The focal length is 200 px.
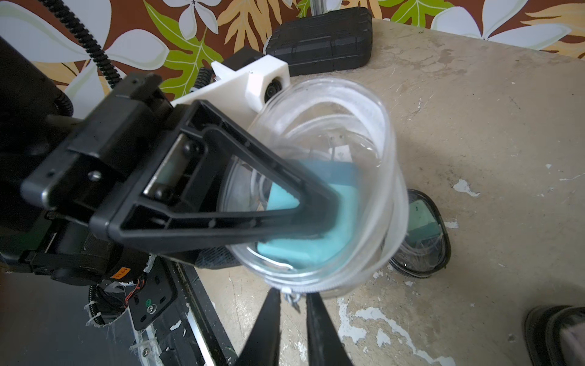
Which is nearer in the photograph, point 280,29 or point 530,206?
point 530,206

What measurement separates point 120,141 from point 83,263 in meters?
0.28

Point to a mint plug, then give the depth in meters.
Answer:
[423, 218], 0.263 meters

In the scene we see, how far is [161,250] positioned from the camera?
8.3cm

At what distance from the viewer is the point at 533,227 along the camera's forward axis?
25.7 cm

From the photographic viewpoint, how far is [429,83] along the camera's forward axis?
1.345 ft

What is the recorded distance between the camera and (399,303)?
25.5 centimetres

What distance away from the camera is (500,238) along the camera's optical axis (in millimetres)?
260

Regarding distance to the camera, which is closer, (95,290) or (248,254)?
(248,254)

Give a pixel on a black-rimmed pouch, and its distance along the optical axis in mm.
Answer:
(440, 250), 245 mm

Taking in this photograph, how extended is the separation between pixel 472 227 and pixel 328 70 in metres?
0.41

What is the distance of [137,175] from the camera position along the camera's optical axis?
0.08 meters

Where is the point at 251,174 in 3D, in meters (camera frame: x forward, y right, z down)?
(0.108, -0.021, -0.004)

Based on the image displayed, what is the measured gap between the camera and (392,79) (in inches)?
17.36

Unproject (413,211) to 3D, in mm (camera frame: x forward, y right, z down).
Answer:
(270, 161, 35)

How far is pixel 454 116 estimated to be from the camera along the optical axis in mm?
359

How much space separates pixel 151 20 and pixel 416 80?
22.55 inches

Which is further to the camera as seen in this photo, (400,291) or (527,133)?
(527,133)

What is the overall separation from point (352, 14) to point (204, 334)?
0.65 m
